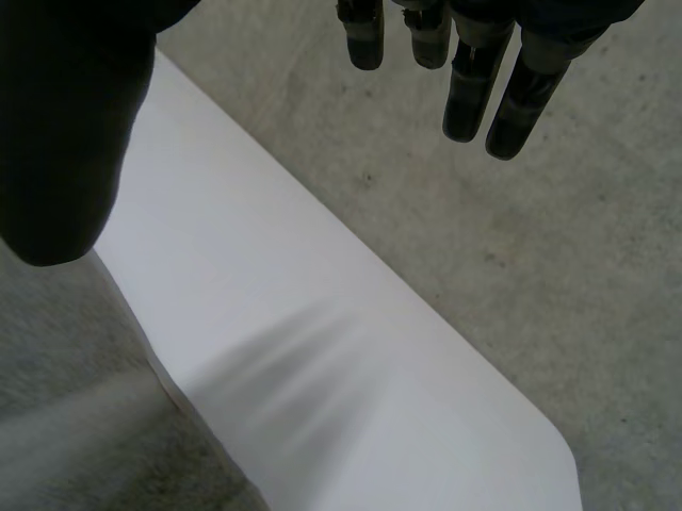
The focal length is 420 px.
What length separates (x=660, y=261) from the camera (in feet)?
1.57

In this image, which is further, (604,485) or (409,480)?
(604,485)

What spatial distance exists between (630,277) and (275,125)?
1.737 ft

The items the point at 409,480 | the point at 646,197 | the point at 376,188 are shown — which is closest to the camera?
the point at 409,480

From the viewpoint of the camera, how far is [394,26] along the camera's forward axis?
56.4 cm

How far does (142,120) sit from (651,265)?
0.62 m

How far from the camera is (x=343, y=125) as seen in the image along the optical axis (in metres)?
0.62

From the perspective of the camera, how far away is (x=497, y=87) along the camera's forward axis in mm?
522

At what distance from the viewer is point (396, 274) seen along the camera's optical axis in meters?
0.61

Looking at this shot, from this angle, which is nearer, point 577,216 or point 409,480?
point 409,480

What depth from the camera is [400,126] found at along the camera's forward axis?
0.58 meters

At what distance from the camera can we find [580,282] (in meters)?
0.52

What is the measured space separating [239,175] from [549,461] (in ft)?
1.65

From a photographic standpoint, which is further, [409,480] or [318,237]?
[318,237]

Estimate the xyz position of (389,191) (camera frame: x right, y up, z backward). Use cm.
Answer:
(7.5, 8.7, -60.2)

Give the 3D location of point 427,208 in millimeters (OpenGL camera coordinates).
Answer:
(125, 61, -582)

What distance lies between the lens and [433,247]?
587mm

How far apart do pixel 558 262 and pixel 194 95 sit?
0.59m

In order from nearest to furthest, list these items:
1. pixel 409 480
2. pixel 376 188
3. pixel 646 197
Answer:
pixel 409 480
pixel 646 197
pixel 376 188

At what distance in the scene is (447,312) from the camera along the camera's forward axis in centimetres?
59.1

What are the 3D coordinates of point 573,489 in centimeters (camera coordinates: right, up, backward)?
(25.7, -25.8, -45.2)

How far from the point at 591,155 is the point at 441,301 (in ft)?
0.85

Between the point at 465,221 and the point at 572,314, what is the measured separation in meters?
0.18
